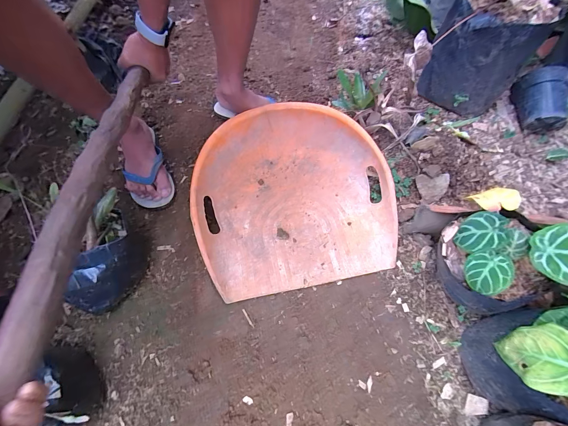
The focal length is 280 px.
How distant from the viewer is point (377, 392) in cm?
52.2

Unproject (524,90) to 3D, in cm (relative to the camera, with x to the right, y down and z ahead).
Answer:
(61.0, -31.2, 67.3)

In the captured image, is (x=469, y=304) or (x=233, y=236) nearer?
(x=469, y=304)

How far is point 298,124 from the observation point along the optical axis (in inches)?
26.30

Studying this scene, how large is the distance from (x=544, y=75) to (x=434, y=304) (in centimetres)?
60.8

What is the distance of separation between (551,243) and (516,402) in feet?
0.783

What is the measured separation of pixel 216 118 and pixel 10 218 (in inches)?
20.82

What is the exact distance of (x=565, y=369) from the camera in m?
0.340

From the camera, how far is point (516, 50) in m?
0.555

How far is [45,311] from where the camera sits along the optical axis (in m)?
0.267

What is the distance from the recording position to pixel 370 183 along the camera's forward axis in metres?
0.671

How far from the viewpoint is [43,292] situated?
0.887 ft

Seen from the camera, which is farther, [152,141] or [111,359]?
[152,141]

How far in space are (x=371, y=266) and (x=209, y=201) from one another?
0.389 meters

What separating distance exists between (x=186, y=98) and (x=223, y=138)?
1.019 feet

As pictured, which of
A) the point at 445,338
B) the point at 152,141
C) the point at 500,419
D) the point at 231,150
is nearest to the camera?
the point at 500,419

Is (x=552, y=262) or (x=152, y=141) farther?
(x=152, y=141)

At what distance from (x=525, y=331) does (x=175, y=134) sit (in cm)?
83.8

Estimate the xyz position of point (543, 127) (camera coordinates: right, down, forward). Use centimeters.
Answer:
(62.8, -20.9, 64.4)

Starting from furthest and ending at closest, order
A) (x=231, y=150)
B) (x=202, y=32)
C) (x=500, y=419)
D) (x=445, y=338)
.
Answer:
(x=202, y=32)
(x=231, y=150)
(x=445, y=338)
(x=500, y=419)

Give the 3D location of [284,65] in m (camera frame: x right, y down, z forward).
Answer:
(0.002, -0.494, 0.907)

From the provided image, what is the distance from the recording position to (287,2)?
3.568 feet

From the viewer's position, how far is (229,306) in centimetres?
57.7
